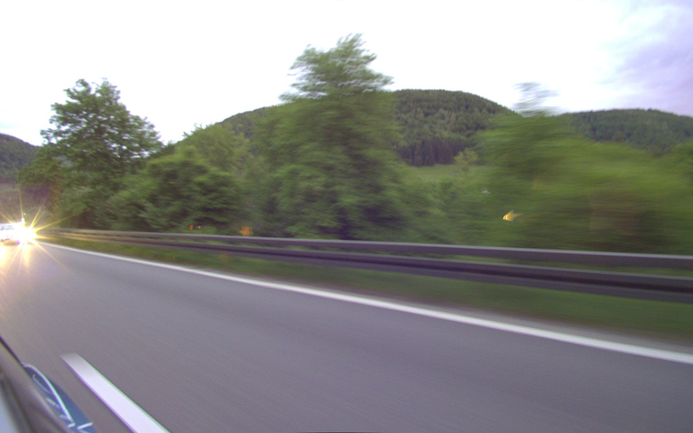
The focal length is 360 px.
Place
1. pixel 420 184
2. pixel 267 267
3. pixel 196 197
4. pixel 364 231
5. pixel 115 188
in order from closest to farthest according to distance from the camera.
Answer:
1. pixel 267 267
2. pixel 196 197
3. pixel 364 231
4. pixel 420 184
5. pixel 115 188

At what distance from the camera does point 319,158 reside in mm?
22275

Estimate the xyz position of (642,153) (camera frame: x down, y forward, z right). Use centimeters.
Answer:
(-402, 2420, 2024)

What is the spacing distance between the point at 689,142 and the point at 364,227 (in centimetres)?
5728

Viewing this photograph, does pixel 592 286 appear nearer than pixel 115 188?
Yes

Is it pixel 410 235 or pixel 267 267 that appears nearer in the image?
pixel 267 267

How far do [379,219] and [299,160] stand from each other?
7.40m

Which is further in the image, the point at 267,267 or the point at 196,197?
the point at 196,197

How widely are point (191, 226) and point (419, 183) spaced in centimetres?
2005

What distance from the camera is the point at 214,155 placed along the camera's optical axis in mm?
60674

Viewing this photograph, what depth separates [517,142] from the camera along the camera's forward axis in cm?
1410

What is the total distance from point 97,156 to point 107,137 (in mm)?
5094

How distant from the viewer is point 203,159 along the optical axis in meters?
25.8

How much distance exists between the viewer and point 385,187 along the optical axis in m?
25.4

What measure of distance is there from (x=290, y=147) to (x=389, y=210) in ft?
27.8

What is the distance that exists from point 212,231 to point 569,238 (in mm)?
19893

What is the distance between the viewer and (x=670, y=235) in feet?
31.6

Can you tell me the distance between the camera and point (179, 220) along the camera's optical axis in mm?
25187

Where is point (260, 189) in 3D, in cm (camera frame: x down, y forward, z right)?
(-203, 2884, -643)

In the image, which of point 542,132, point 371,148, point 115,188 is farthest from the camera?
point 115,188

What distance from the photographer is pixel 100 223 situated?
32.8 m

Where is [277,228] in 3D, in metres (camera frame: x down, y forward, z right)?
(0.99, 27.38, -4.88)

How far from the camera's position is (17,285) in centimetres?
873
